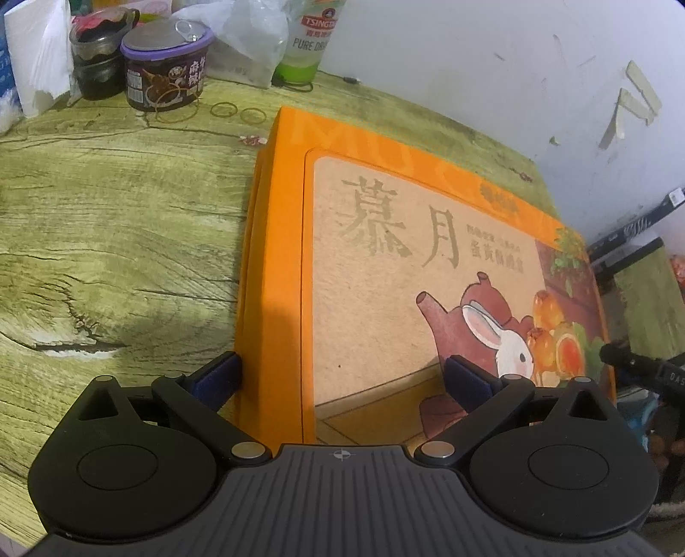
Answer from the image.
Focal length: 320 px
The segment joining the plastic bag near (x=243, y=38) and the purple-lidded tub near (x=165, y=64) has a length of 9.0 centimetres.
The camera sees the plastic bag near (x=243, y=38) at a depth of 25.6 centimetres.
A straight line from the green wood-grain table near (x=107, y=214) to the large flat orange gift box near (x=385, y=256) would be 22.1 centimetres long.
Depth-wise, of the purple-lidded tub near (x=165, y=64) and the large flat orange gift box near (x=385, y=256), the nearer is the large flat orange gift box.
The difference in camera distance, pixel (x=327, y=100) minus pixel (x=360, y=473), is 30.8 centimetres.
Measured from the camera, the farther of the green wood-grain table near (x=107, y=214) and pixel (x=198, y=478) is the green wood-grain table near (x=107, y=214).
